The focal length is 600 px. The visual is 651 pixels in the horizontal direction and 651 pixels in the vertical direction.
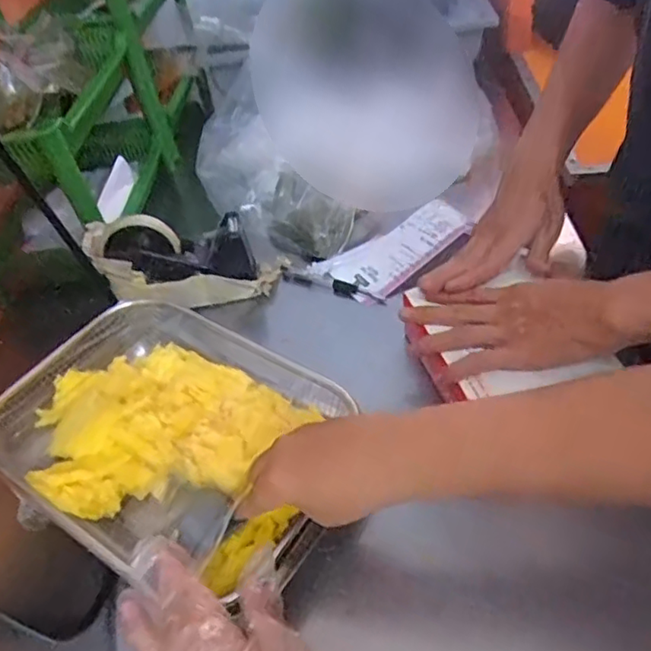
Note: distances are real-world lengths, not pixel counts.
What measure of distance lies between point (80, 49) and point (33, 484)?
54.7 cm

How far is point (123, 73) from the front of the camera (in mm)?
797

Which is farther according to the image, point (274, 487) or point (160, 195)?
point (160, 195)

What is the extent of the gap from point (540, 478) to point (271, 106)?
31.54 inches

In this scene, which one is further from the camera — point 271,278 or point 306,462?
point 271,278

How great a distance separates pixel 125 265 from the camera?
2.076 ft

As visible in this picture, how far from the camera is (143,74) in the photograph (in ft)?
2.721

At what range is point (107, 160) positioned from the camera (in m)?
0.830

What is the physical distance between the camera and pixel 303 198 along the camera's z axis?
74.1cm

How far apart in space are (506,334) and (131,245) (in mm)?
387

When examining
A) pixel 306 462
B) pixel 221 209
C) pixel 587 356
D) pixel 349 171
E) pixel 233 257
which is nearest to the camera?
pixel 306 462

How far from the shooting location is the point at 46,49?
72.1 cm

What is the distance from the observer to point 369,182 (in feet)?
3.342

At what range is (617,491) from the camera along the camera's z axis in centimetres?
33.3

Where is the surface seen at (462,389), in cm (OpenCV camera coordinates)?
(11.3, 5.2, 49.7)

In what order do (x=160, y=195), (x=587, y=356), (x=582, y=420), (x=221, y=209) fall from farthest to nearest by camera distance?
(x=160, y=195) → (x=221, y=209) → (x=587, y=356) → (x=582, y=420)

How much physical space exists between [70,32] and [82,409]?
47.9 cm

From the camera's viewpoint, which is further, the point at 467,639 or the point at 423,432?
the point at 467,639

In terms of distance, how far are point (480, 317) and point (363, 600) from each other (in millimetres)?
247

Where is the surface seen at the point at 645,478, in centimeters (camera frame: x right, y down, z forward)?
(17.3, 8.3, 32.7)

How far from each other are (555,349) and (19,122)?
0.614m

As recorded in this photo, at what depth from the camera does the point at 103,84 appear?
0.784m

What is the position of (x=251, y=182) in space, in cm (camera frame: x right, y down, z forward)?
(-9.5, -18.3, 77.5)
